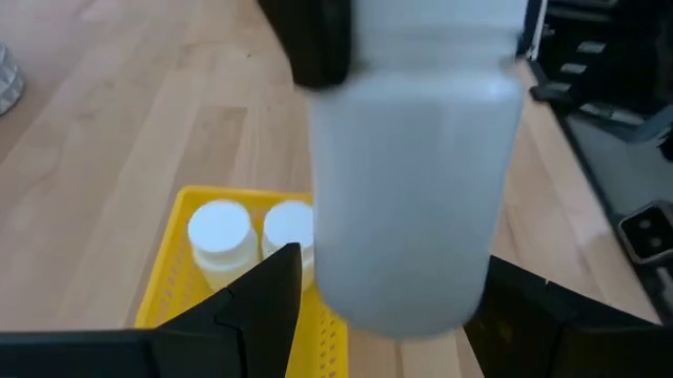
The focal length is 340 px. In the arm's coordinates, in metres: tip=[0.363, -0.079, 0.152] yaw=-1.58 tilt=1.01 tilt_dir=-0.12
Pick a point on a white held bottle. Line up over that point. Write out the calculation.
White held bottle: at (415, 180)
Spot straight below the gripper: (370, 251)
Offset right in the picture ≈ -0.007 m (as if seen from straight overhead; perspective puts the point's pixel right of the landing spot)
Offset up in the picture ≈ -0.017 m (as if seen from straight overhead; perspective puts the point's pixel above the landing spot)
Picture right, in the arm's axes = (cos(yaw), sin(yaw)) = (cos(-1.58), sin(-1.58)) = (-0.009, -1.000)
Picture up, in the arm's axes = (-sin(yaw), cos(yaw)) = (1.000, -0.009)
Move = offset right × picture right + offset up × picture up = -0.007 × (-0.009, -1.000) + (-0.017) × (1.000, -0.009) = (-0.017, 0.007) m
Goal = tip + move = (0.363, -0.079) + (-0.017, 0.007) = (0.346, -0.072) m
Distance to move = √((-0.017)² + 0.007²) = 0.018 m
Already lined up (within 0.02 m)? 0.018 < 0.02, so yes
